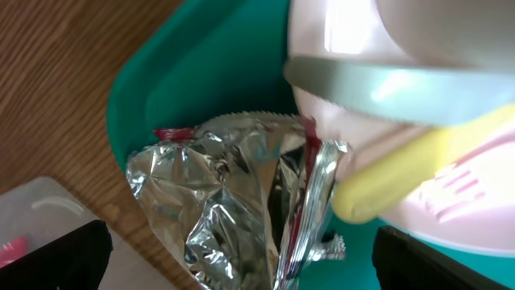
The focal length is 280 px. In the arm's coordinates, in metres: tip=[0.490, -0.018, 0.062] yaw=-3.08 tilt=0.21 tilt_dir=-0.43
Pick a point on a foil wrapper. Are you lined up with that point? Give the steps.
Foil wrapper: at (231, 182)
Where the gripper would land: (252, 192)
Gap right in the image ≈ -0.011 m
Gap up in the image ≈ 0.002 m
Image right, in the arm's axes = (cos(yaw), sin(yaw)) = (cos(-3.08), sin(-3.08)) = (-0.998, -0.062)
Image up, in the arm's axes = (-sin(yaw), cos(yaw)) = (0.062, -0.998)
Move = gap right · image right + gap up · image up = -0.011 · (-0.998, -0.062) + 0.002 · (0.062, -0.998) = (0.011, -0.001) m
Goal = tip + move = (0.490, -0.018) + (0.011, -0.001) = (0.501, -0.019) m
Distance to move = √(0.011² + (-0.001)²) = 0.011 m
Lined up (within 0.02 m)? 0.011 < 0.02, so yes
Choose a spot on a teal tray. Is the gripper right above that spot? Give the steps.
Teal tray: at (201, 74)
Where the gripper would land: (252, 192)
Gap right in the image ≈ -0.032 m
Gap up in the image ≈ 0.045 m
Image right, in the arm's axes = (cos(yaw), sin(yaw)) = (cos(-3.08), sin(-3.08)) = (-0.998, -0.062)
Image up, in the arm's axes = (-sin(yaw), cos(yaw)) = (0.062, -0.998)
Move = gap right · image right + gap up · image up = -0.032 · (-0.998, -0.062) + 0.045 · (0.062, -0.998) = (0.035, -0.043) m
Goal = tip + move = (0.490, -0.018) + (0.035, -0.043) = (0.525, -0.061) m
Distance to move = √(0.035² + (-0.043)²) = 0.055 m
Lined up (within 0.02 m)? 0.055 ≥ 0.02, so no
